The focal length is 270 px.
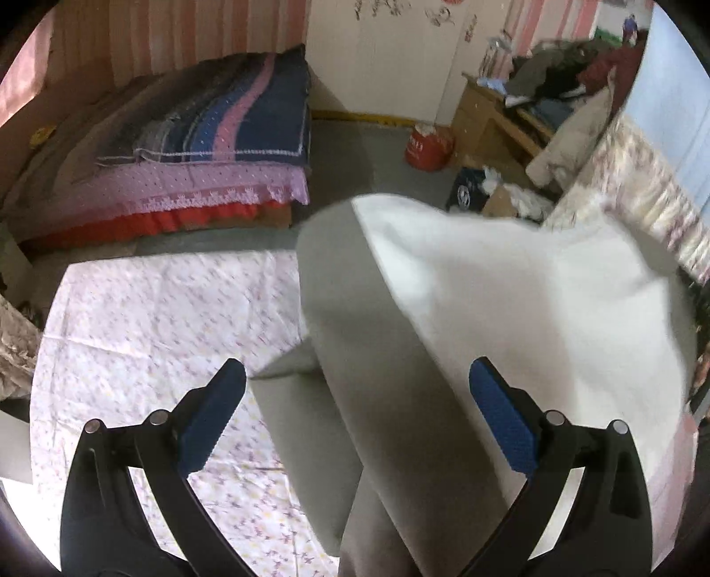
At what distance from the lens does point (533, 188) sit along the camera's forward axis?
44.80 inches

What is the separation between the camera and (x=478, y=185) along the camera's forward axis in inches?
47.75

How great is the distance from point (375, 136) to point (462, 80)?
0.933 metres

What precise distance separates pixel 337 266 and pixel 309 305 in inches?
1.21

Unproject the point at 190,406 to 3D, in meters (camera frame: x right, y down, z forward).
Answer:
(-0.051, 0.037, 0.068)

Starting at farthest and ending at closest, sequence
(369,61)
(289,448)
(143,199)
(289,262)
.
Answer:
(369,61) → (143,199) → (289,262) → (289,448)

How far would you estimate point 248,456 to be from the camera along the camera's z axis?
14.6 cm

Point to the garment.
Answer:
(510, 301)

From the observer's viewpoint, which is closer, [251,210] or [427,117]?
[251,210]

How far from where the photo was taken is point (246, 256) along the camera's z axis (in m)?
0.234

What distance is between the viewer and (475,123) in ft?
4.465

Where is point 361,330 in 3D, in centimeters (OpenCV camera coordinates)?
(0.4, 2.5, 14.9)

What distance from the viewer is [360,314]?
0.155m

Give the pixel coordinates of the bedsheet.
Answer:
[147,319]

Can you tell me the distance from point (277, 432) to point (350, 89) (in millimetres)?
2307

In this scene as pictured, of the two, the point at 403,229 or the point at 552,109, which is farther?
the point at 552,109

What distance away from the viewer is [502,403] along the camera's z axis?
77mm

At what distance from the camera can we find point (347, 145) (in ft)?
5.675

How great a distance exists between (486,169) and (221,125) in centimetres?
128.8
